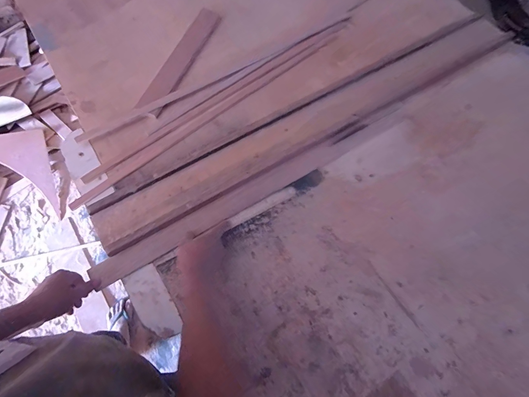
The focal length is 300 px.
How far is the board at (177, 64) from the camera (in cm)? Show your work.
Edges: (209, 9), (142, 107)
True size ≈ 33.6 cm
Apparent size = √((209 − 142)² + (107 − 9)²) = 119 px
Depth = focal length × true size ÷ apparent size = 300 × 33.6 ÷ 119 = 84.7 cm
